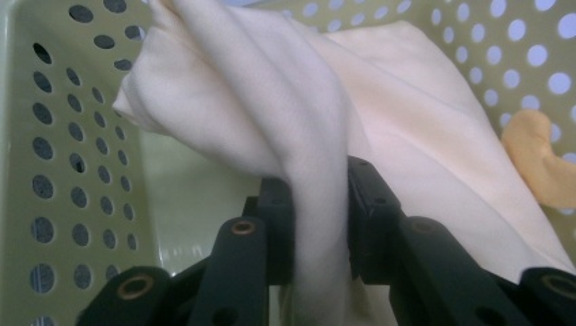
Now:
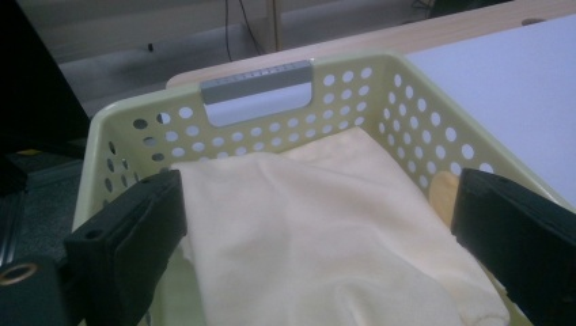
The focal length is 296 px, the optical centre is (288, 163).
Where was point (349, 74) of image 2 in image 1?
out of view
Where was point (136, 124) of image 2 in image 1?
[75, 14]
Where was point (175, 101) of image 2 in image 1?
out of view
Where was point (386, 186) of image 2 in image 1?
[442, 108]
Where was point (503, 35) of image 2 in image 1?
out of view
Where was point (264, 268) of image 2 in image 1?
hidden
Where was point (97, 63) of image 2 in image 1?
out of view
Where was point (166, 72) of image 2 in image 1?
out of view
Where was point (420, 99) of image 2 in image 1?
out of view
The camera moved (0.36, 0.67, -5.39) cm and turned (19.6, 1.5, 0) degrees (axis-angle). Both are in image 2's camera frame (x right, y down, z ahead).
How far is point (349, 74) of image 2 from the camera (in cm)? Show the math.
In image 1: out of view, so can't triangulate
Depth ≈ 21.8 cm
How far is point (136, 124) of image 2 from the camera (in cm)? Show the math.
In image 1: (75, 14)
Lens distortion: small
Without the rotation = (75, 14) rotated by (-19.6, -1.5, 0) degrees = (85, 125)
Parallax in x = 85 − 136 = -51 px
Pixels from centre = 85 − 288 = -203 px
Depth = (focal length × move right − pixels from centre × move ahead) / parallax = (296 × 0.36 − (-203) × (-5.39)) / (-51) = (106.56 − 1094.17) / (-51) = -987.61 / (-51) = 19.4 cm
